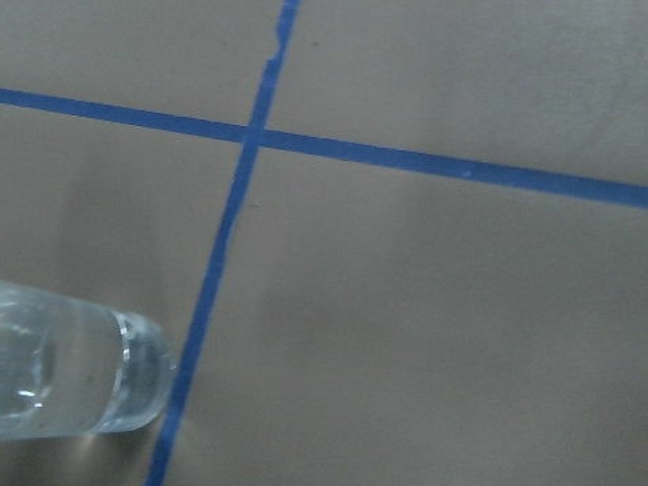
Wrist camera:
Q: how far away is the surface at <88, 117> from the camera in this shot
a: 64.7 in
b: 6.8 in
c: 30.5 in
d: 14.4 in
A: d
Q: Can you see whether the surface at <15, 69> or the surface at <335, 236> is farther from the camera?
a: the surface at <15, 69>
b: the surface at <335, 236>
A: a
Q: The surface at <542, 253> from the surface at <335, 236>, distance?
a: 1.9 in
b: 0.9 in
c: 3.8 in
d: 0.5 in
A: c
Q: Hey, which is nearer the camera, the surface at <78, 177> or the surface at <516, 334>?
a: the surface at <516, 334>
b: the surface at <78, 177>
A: a
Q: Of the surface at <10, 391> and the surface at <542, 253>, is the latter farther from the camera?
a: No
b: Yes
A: b
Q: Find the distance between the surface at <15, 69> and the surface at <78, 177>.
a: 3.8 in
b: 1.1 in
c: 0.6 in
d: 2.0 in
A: a
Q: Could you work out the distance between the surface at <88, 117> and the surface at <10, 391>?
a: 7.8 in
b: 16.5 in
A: a
